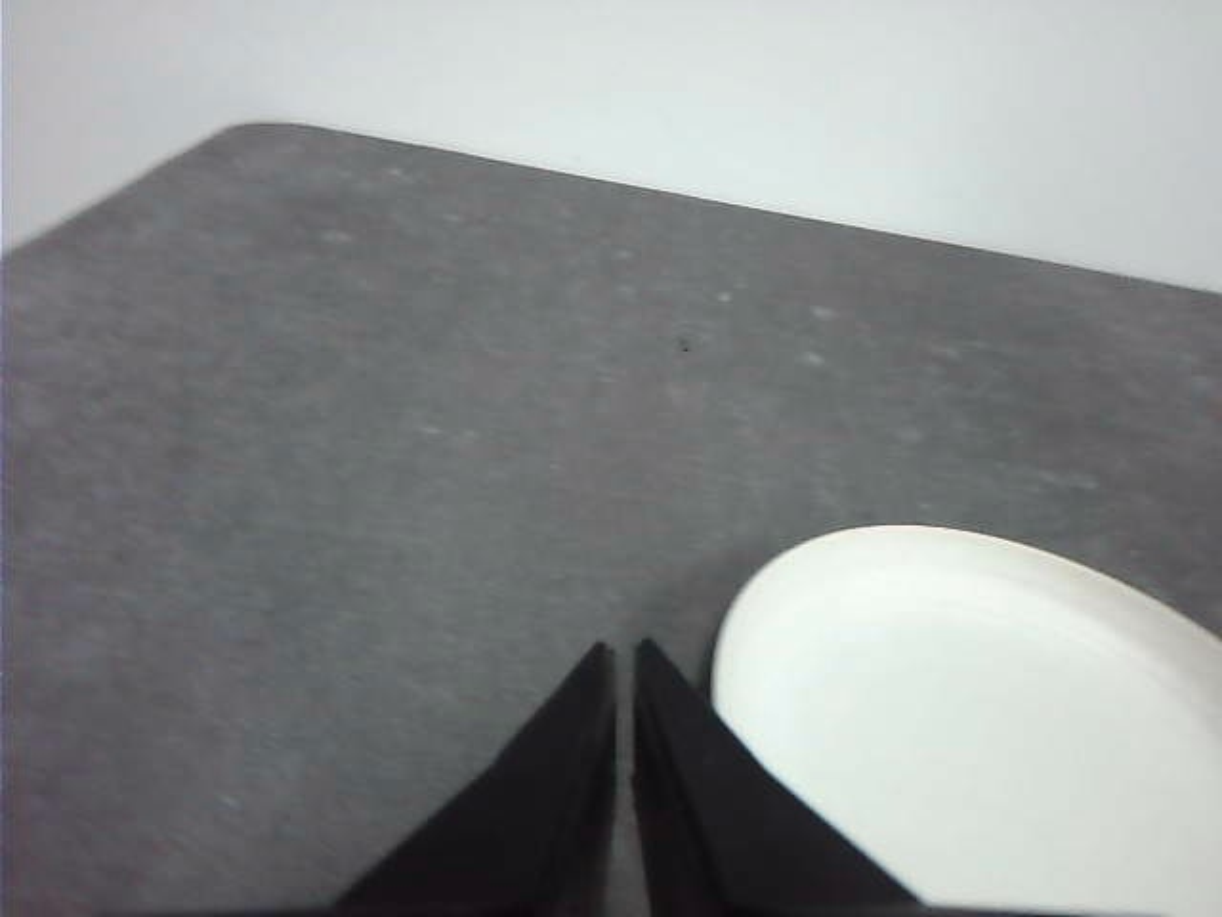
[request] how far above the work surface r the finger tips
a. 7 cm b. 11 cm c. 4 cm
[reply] b. 11 cm
